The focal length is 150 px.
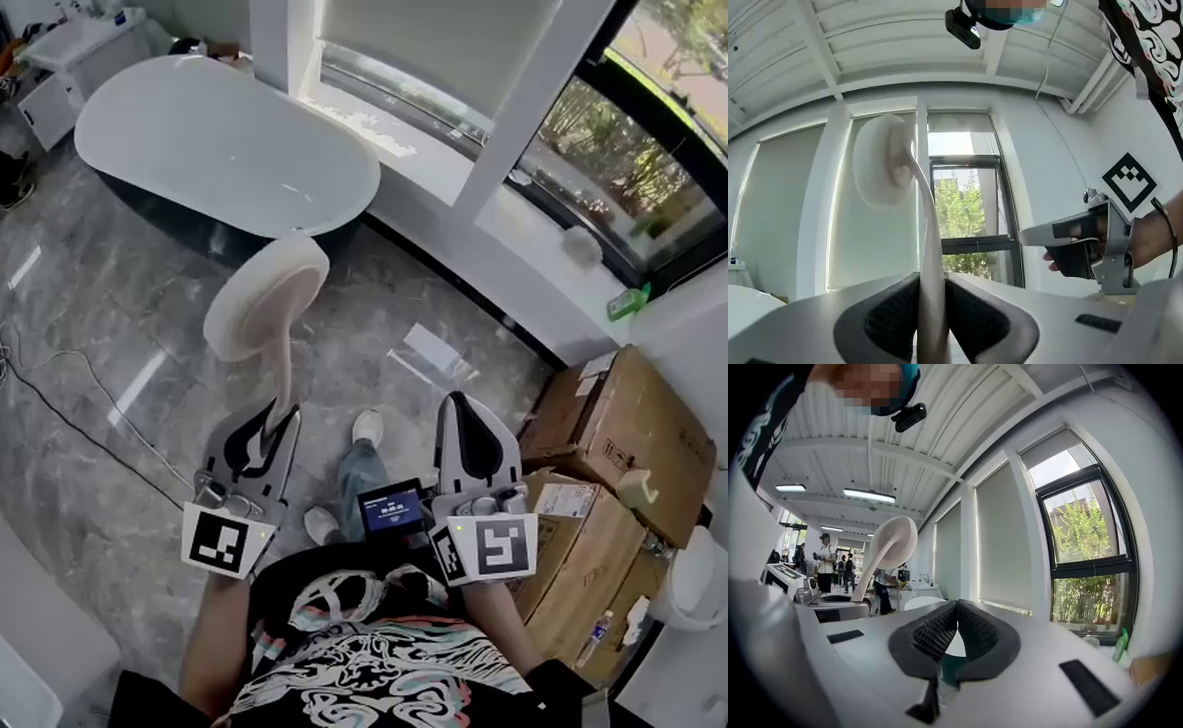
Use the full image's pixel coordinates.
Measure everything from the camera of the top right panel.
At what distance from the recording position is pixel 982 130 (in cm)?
173.7

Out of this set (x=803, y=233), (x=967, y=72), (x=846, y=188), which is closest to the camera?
(x=803, y=233)

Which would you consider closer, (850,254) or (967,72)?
(850,254)

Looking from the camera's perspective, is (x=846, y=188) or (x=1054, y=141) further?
(x=1054, y=141)

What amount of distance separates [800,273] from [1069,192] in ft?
8.21

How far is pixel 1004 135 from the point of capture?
61.46 inches

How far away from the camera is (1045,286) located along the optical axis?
99.2cm

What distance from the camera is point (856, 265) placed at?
1.01 metres

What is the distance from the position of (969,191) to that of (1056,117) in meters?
1.45

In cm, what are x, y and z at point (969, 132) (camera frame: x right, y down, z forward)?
(17.3, -56.4, 174.8)

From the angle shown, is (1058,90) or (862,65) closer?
(862,65)

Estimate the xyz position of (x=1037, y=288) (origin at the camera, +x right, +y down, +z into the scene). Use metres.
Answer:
(0.699, 0.845, 1.021)

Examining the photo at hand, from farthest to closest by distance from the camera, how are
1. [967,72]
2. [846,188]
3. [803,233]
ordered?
[967,72], [846,188], [803,233]

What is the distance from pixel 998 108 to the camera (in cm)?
163.5

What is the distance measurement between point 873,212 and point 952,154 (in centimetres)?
99.6

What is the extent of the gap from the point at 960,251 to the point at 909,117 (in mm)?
1514

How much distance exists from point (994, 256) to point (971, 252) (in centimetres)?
24.3

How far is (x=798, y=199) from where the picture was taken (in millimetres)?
1135

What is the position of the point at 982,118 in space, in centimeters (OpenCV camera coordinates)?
(33.0, -76.2, 181.2)

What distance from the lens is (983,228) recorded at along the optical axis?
4.780 feet

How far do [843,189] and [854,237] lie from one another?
485 millimetres

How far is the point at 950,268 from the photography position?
1.25 m

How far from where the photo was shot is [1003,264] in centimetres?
131.0
